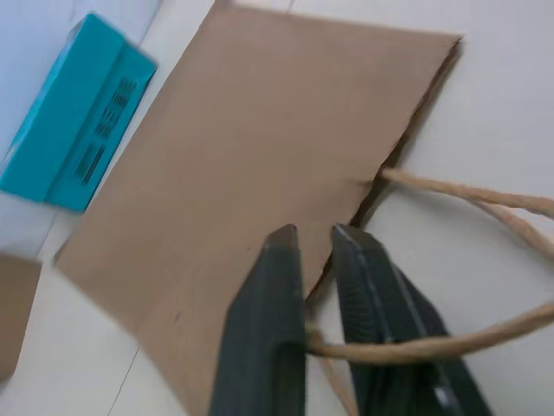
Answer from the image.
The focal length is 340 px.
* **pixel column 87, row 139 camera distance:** 41.4cm.
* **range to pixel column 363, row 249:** 7.4cm.
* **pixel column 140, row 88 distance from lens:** 42.9cm.
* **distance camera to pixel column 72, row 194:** 41.8cm.
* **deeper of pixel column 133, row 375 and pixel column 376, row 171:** Pixel column 133, row 375.
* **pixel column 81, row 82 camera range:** 39.5cm.
